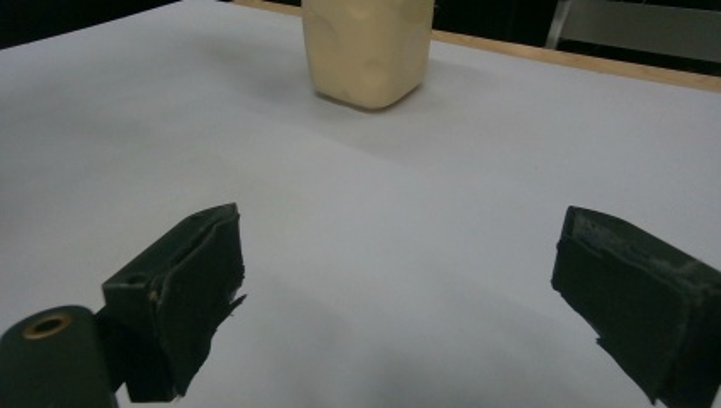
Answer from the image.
- distance from camera to pixel (259, 148)? Reply in plain English.
- Pixel (259, 148) is at a depth of 265 millimeters.
- Distance from pixel (485, 114) to pixel (128, 53)? Reply in plain English.
- The Euclidean distance from pixel (128, 53) to pixel (485, 114) measures 397 millimeters.
- pixel (174, 63) further than 160 millimeters from cam
- Yes
